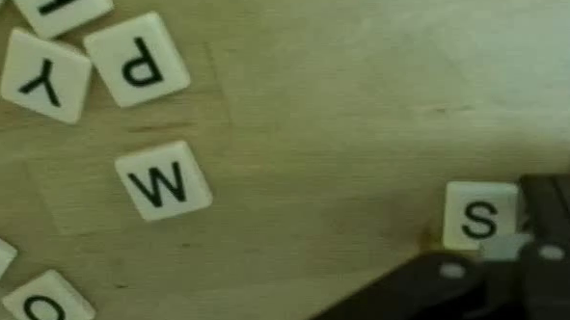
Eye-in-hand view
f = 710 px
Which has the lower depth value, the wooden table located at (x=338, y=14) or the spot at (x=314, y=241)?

The wooden table located at (x=338, y=14)

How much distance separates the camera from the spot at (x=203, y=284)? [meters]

0.206 m

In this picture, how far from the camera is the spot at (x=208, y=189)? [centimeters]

18.9 cm

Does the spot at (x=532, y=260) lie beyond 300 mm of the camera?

No

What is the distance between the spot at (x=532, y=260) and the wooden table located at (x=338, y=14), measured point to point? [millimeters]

74 mm

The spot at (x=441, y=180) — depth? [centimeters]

17.7 cm

